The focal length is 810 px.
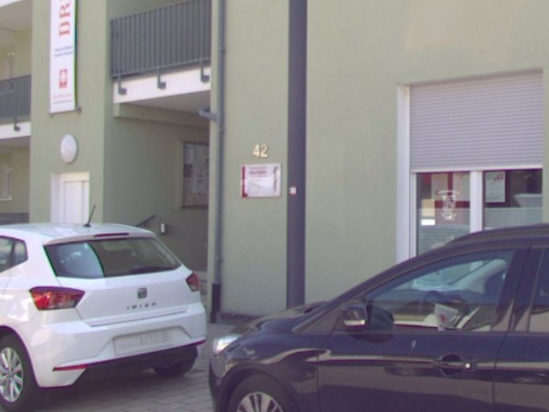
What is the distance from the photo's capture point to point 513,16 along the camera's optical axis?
810 centimetres

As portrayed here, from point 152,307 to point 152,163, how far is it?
285 inches

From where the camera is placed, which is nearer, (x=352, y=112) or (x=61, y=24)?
(x=352, y=112)

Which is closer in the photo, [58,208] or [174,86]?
[174,86]

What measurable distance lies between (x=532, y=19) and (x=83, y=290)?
5004 mm

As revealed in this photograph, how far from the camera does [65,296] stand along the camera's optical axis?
6.29m

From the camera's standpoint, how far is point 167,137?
13965 millimetres

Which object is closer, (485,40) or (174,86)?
(485,40)

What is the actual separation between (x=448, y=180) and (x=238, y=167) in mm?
3134

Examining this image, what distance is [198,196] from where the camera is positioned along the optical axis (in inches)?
568

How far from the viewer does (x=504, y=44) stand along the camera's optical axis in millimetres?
8176

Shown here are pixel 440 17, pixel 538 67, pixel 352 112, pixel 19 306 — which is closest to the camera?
pixel 19 306

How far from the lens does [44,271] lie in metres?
6.46

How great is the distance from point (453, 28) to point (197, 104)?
17.6 ft

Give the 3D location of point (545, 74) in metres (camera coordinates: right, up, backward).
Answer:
(2.78, 1.31, -8.04)

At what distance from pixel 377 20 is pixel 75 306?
16.1 feet

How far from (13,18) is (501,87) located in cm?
1522

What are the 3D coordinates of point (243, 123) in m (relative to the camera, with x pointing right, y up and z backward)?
(-0.39, 1.07, -10.86)

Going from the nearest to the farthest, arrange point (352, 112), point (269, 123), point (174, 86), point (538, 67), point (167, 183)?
1. point (538, 67)
2. point (352, 112)
3. point (269, 123)
4. point (174, 86)
5. point (167, 183)

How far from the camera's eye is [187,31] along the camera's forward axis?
1182cm

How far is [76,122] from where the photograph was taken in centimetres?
1366

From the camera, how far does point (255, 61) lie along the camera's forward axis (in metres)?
10.7

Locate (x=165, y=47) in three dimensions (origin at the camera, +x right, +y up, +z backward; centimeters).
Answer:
(-160, 229, -1216)
